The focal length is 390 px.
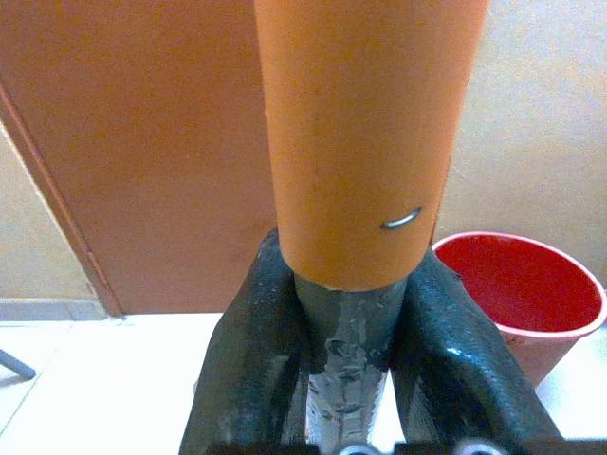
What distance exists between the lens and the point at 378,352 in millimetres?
73

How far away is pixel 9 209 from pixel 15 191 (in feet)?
0.18

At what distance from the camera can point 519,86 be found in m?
0.65

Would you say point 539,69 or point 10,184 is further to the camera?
point 10,184

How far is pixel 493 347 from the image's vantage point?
6.0 cm

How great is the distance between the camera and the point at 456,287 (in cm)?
6.8

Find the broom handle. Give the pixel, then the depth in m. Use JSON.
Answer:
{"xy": [365, 143], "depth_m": 0.055}

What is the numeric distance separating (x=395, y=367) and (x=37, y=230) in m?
1.03

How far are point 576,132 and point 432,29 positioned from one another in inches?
32.16

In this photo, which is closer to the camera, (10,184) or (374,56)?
(374,56)

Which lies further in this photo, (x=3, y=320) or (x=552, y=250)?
(x=3, y=320)

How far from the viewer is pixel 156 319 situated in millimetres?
1002

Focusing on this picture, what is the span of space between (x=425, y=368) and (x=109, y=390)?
3.252 ft

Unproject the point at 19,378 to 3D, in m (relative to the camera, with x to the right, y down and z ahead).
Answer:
(-0.674, 0.350, 0.895)

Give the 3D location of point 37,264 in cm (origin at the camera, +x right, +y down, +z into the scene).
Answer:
(-66.2, 8.8, 93.4)

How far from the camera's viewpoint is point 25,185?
822mm

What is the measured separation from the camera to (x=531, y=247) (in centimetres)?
77.1

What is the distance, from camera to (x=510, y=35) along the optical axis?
0.60 m
